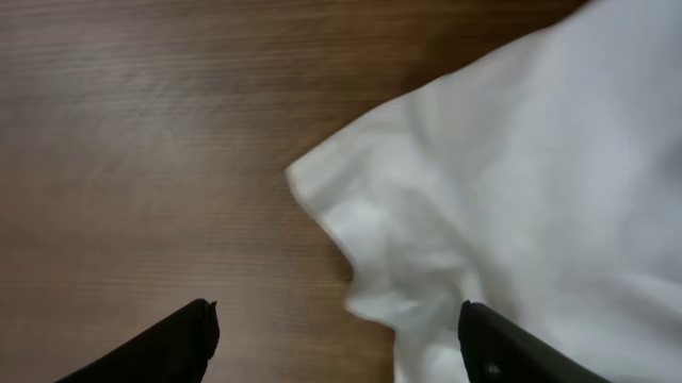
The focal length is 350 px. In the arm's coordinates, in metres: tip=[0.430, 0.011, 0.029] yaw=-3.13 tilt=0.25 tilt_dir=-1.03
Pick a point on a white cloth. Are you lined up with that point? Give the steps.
White cloth: pixel (491, 195)
Going straight down, the gripper lands at: (351, 257)
Error right in the image: about 0.049 m
Error up in the image: about 0.027 m
Image right, in the arm's axes = (cos(yaw), sin(yaw)) = (cos(-3.13), sin(-3.13)) = (-1.000, -0.012)
Image up, in the arm's axes = (-sin(yaw), cos(yaw)) = (0.012, -1.000)
Move = error right * image right + error up * image up = 0.049 * (-1.000, -0.012) + 0.027 * (0.012, -1.000) = (-0.049, -0.028) m
Target = tip + move = (0.430, 0.011) + (-0.049, -0.028) = (0.381, -0.017) m
Distance to move = sqrt((-0.049)^2 + (-0.028)^2) = 0.056 m
Lined up (within 0.02 m)? 0.056 >= 0.02, so no
